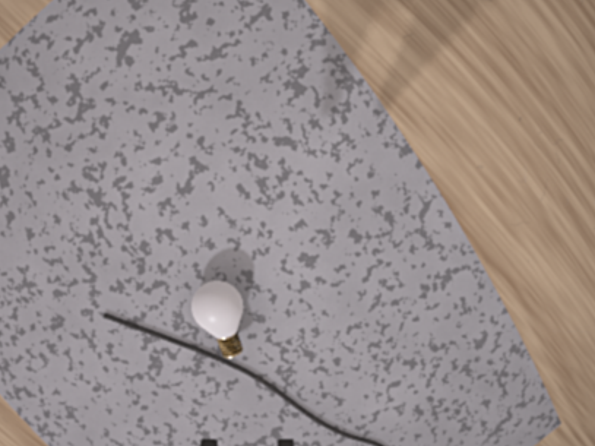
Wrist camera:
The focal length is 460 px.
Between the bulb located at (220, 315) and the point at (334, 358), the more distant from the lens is the point at (334, 358).
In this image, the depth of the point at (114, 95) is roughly 0.252 meters.
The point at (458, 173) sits 0.282 meters from the camera.
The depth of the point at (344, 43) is 0.259 meters.
